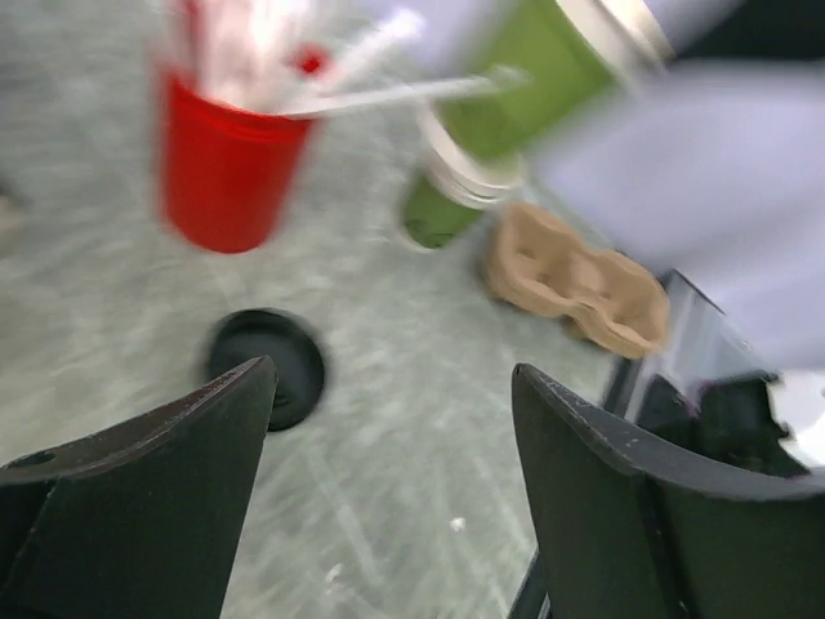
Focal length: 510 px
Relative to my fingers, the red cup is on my left.
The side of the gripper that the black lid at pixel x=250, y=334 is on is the left.
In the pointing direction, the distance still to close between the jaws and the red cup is 0.199 meters.
